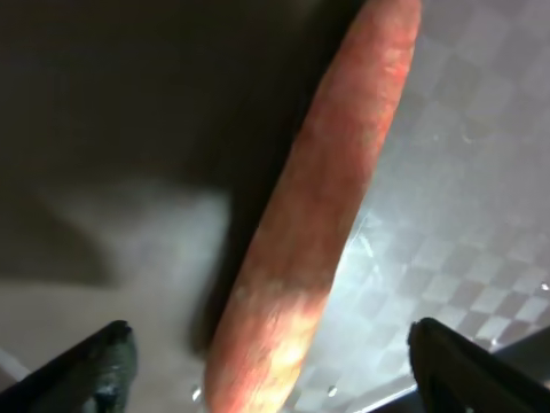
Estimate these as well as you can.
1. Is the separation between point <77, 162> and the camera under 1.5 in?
No.
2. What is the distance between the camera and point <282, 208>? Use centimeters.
The camera is 8.5 cm from point <282, 208>.
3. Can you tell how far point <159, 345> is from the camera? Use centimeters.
I'd say 11.9 cm.
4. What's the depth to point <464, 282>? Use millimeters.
Depth: 136 mm.
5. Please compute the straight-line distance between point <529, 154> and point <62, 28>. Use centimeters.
Best guess: 13.3 cm.
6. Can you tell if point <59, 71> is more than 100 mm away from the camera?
No.
